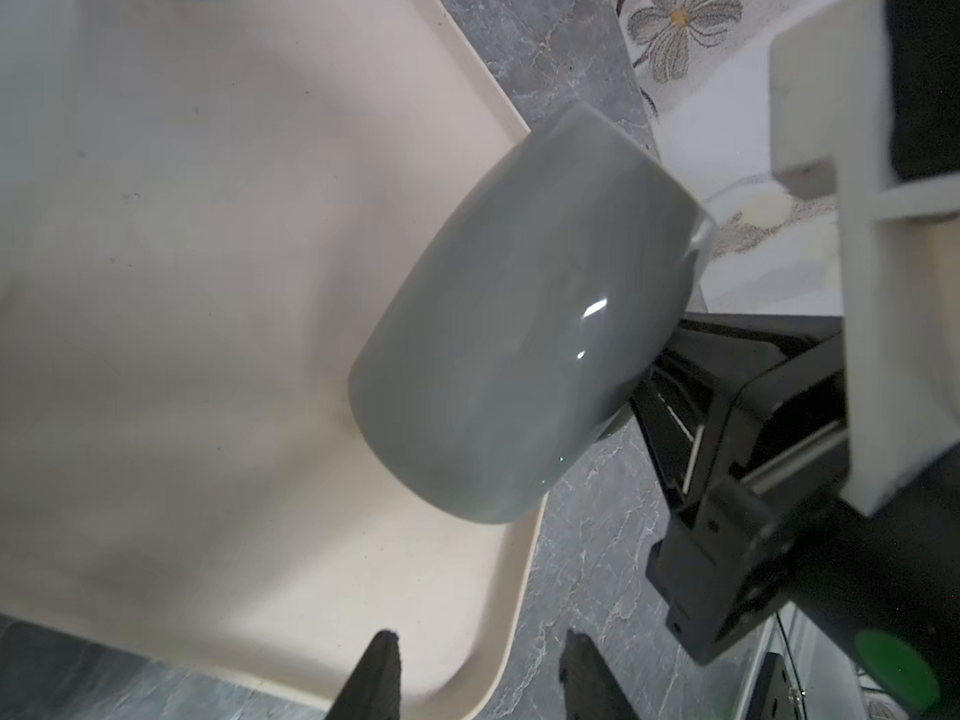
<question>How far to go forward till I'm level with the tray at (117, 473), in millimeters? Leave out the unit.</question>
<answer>35</answer>
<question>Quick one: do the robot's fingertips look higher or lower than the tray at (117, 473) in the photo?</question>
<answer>lower</answer>
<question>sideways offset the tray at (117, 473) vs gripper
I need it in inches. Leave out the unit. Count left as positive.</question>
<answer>3.7</answer>
